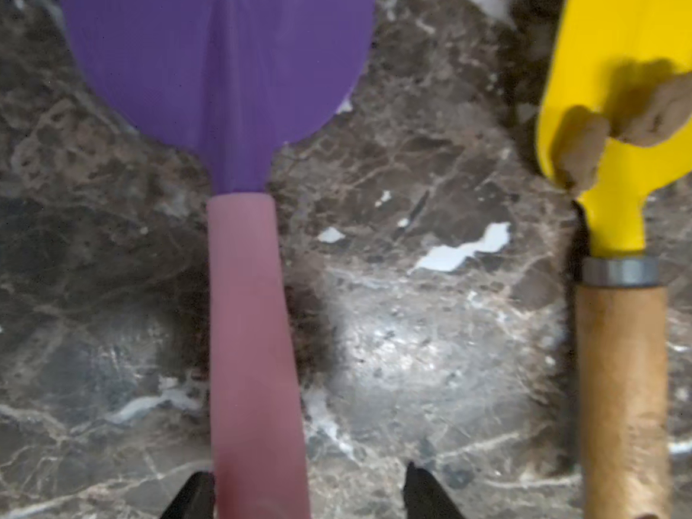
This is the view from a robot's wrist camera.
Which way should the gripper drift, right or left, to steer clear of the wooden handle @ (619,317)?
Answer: left
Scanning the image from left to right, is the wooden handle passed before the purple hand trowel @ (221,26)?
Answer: no
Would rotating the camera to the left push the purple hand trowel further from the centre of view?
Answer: no
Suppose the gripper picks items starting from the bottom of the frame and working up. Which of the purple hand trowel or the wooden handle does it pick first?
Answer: the wooden handle
